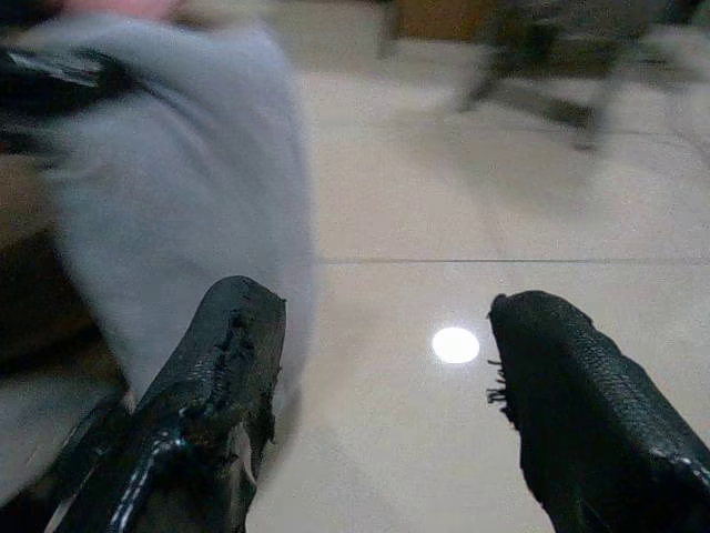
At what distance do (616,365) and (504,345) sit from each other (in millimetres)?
31

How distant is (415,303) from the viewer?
2.715ft

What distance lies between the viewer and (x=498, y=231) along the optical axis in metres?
0.961

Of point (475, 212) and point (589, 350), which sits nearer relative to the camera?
point (589, 350)

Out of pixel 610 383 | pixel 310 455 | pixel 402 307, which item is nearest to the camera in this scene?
pixel 610 383

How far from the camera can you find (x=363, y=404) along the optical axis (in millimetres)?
690

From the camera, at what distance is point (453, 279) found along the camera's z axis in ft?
2.848

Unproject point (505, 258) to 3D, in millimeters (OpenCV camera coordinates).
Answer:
(304, -7, 910)

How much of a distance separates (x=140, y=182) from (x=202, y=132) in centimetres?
6.7

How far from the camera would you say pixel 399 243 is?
3.008 ft

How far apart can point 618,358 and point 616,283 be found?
948mm

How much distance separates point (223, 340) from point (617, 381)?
0.191ft

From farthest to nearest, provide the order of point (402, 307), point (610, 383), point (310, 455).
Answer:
point (402, 307) > point (310, 455) > point (610, 383)

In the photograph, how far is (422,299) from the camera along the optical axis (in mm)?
834

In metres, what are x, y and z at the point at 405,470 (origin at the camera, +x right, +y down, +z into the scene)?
(0.071, 0.290, 0.630)

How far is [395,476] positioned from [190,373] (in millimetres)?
632

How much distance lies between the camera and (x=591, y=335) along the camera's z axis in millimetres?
74

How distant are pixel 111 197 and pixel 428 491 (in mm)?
531

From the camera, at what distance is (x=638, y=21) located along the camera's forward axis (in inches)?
39.47

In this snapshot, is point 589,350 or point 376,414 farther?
point 376,414

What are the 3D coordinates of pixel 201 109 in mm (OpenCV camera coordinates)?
(-128, -128, 379)

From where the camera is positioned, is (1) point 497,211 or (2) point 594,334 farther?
(1) point 497,211

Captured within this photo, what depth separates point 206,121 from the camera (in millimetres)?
386
